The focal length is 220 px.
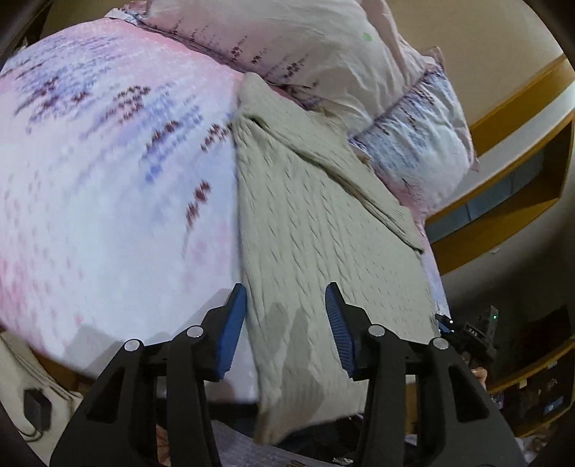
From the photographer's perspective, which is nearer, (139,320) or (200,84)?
(139,320)

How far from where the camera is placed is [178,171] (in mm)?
134

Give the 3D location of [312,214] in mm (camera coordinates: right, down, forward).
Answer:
(24, -18, 209)

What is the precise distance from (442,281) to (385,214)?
188.0cm

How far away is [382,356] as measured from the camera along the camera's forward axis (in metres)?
0.061

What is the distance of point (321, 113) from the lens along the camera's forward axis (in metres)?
0.374

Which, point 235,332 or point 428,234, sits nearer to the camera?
point 235,332

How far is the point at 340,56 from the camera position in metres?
0.280

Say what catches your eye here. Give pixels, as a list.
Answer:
- yellow wooden shelf (521, 151)
- beige cable-knit sweater (323, 223)

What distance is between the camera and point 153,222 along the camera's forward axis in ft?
0.351

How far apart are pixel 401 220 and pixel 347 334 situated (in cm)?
44.2

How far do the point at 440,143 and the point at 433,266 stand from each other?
0.407 metres

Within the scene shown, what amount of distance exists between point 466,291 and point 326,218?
3.069 meters

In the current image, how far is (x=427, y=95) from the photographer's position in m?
0.400

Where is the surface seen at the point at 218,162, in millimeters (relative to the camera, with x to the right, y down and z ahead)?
(-54, -56, 165)

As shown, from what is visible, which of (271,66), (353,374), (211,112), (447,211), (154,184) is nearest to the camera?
(353,374)

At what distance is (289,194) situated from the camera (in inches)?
7.88

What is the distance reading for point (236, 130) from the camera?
193 millimetres
